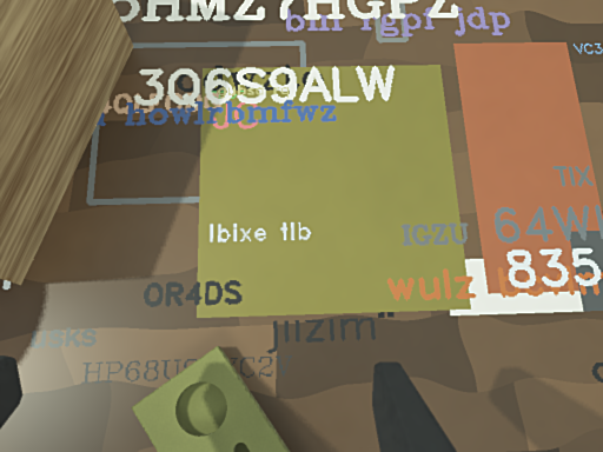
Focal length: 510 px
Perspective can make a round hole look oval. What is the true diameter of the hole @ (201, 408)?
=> 20 millimetres
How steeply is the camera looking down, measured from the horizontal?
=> 74 degrees
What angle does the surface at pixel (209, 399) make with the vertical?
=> 90 degrees
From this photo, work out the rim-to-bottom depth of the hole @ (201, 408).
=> 6 millimetres
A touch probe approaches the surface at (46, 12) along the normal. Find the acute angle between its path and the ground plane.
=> 0 degrees
